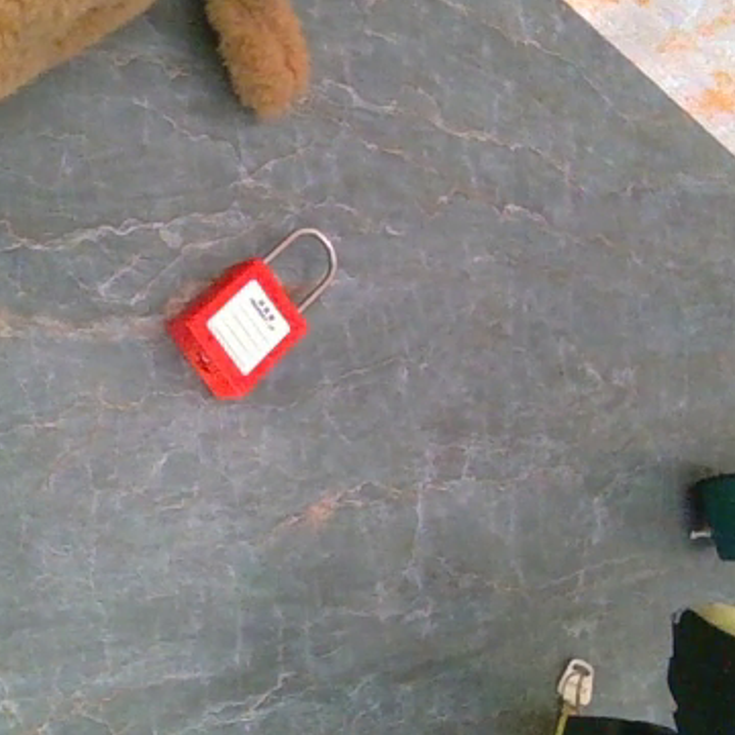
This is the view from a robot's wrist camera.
Is the gripper on the left-hand side of the red padlock located at <235, 331>? (Y/N)
N.
Moving forward 9 centimeters, would the gripper's fingertips stop short of the red padlock located at <235, 331>? (Y/N)
Y.
